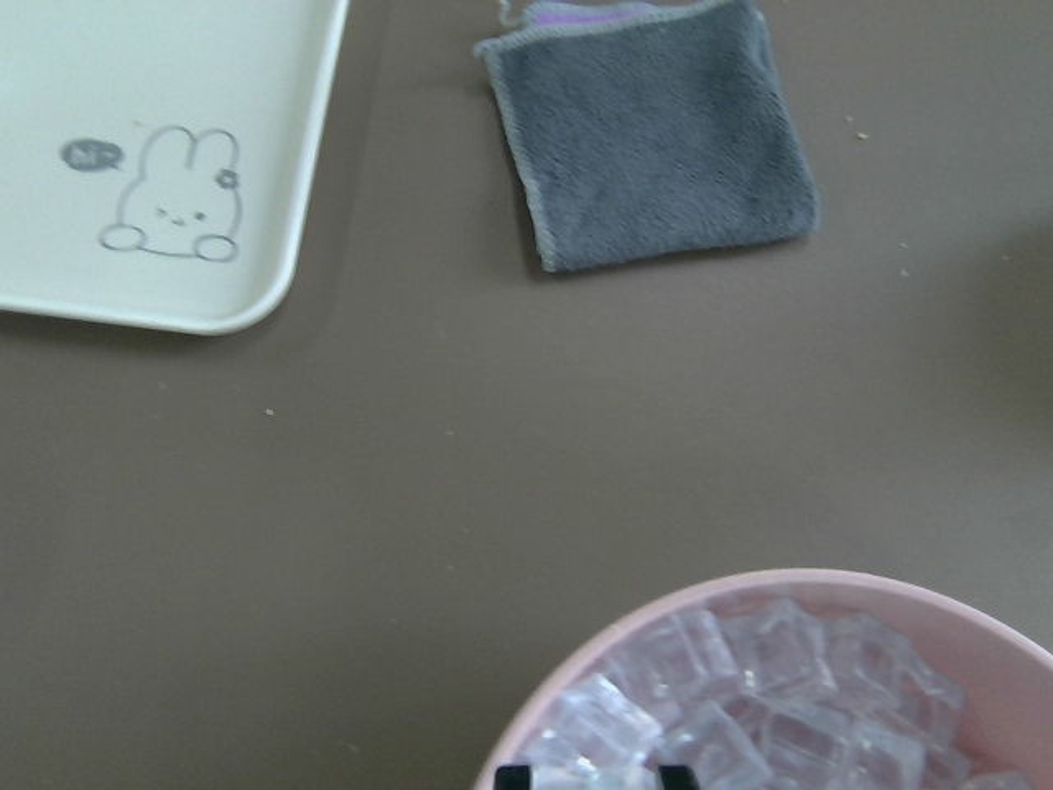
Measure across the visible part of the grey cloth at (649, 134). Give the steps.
Real size ≈ 12.0 cm
Edges: (514, 155), (786, 114)
Size in the image = sqrt((786 - 514)^2 + (155 - 114)^2) = 275 px
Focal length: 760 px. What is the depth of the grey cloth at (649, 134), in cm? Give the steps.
Distance from the camera = focal length * real size / size in the image = 760 * 12.0 / 275 = 33.2 cm
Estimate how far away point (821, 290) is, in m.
0.330
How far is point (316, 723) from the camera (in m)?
0.284
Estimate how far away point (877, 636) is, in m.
0.223
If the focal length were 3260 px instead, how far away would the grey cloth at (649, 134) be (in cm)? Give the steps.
Distance from the camera = focal length * real size / size in the image = 3260 * 12.0 / 275 = 142.3 cm
